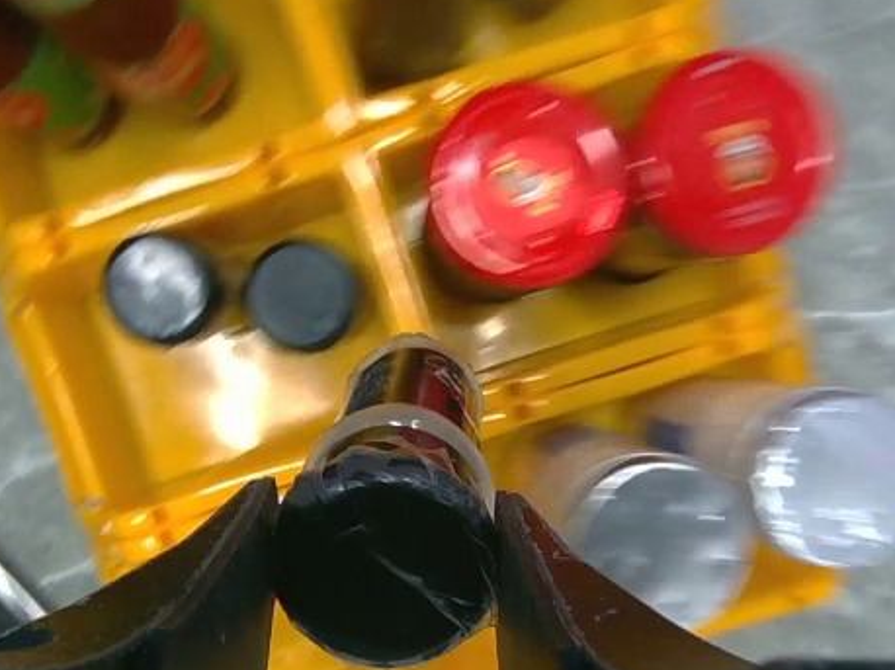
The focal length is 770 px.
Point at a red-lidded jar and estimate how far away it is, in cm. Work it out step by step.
Location: (530, 167)
Endpoints: (526, 83), (526, 292)
Size in the image = 292 - 83 = 209 px
Physical size ~ 6.5 cm
Depth = focal length * physical size / size in the image = 770 * 6.5 / 209 = 23.9 cm
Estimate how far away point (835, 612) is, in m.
0.407
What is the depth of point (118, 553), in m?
0.322
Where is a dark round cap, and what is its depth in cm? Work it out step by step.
Location: (299, 288)
Endpoints: (262, 255), (342, 335)
Size in the image = sqrt((342 - 262)**2 + (335 - 255)**2) = 113 px
Physical size ~ 3.9 cm
Depth = focal length * physical size / size in the image = 770 * 3.9 / 113 = 26.6 cm
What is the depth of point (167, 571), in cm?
9.8
